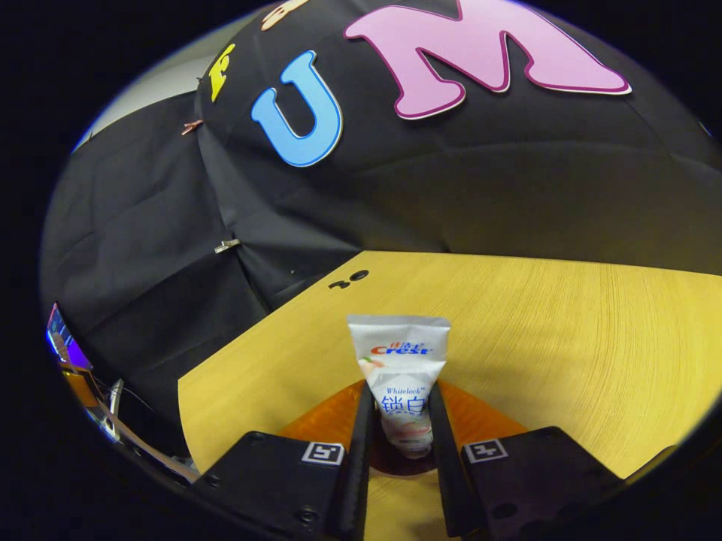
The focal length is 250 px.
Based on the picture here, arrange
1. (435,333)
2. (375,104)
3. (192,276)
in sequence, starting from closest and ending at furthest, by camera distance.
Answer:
1. (435,333)
2. (375,104)
3. (192,276)

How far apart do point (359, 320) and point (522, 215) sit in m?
0.35

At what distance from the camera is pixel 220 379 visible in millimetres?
431

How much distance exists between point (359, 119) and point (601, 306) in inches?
20.09

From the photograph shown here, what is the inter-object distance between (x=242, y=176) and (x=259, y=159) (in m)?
0.20

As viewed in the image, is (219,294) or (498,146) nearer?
(498,146)

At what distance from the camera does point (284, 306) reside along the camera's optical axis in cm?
66.6

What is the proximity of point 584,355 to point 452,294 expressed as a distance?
241mm

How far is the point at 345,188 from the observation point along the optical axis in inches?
21.29

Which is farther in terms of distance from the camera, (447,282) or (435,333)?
(447,282)

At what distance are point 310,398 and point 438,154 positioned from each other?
45.4 centimetres

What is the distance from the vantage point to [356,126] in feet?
1.24

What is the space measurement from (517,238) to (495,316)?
17.8 centimetres

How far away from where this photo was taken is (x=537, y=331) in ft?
0.72

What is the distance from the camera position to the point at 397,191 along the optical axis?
453mm

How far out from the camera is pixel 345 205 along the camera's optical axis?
0.59m

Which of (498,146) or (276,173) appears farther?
(276,173)

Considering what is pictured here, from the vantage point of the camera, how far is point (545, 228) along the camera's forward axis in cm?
29.6

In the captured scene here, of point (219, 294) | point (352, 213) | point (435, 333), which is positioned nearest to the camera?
point (435, 333)

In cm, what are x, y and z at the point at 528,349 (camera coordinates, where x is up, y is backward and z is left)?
(-10.0, -20.7, -18.3)

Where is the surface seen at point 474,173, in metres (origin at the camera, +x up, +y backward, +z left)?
(0.174, -0.315, -0.168)

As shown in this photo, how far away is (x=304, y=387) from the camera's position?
1.028 ft

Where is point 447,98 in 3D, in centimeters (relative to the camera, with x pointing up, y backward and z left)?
(27.9, -24.0, -10.8)
